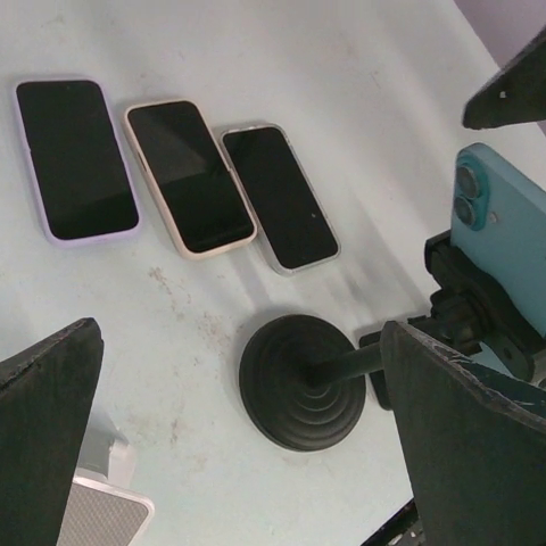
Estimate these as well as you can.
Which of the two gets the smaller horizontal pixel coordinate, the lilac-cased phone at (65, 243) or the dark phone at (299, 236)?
the lilac-cased phone
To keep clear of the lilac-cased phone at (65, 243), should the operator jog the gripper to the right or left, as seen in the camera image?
right
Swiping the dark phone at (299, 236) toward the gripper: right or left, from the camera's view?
left
